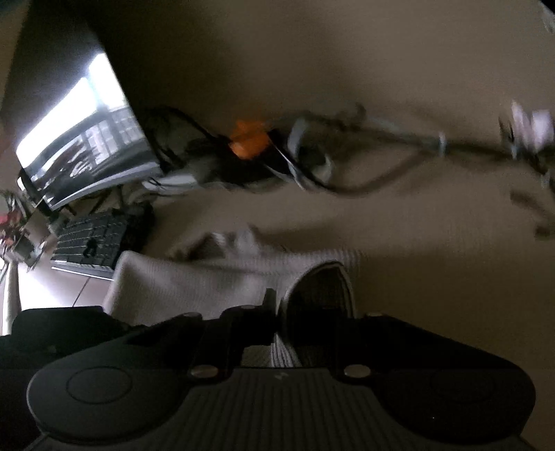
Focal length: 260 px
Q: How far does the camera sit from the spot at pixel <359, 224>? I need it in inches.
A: It's about 9.1 inches away.
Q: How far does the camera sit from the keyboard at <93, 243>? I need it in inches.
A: It's about 14.2 inches away.
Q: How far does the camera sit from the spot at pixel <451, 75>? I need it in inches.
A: It's about 7.2 inches away.
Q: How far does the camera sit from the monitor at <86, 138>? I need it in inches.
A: It's about 11.7 inches away.
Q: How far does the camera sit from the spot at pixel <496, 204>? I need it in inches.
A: It's about 7.0 inches away.
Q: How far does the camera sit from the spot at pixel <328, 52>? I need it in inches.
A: It's about 8.9 inches away.
